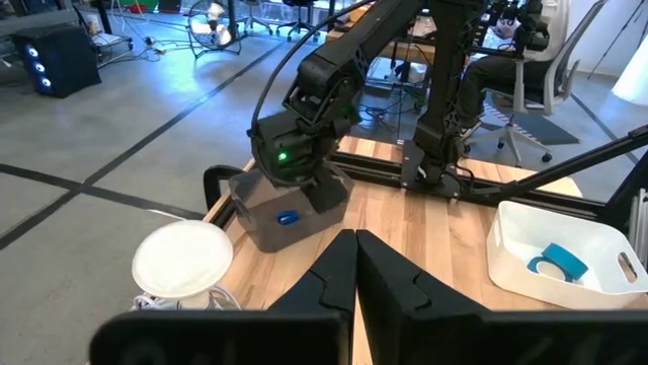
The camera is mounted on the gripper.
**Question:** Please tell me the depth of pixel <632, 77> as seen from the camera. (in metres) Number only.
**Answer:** 3.593

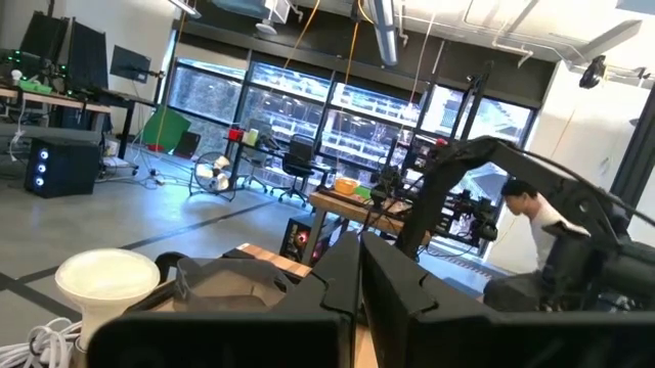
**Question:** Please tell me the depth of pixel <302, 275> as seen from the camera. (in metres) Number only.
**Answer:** 0.866

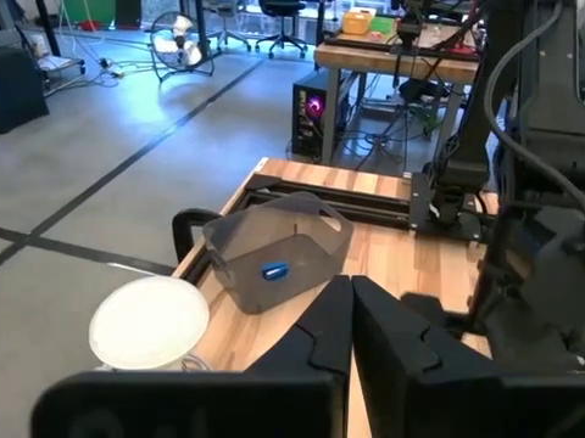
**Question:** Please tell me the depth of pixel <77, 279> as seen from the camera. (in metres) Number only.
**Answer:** 1.767

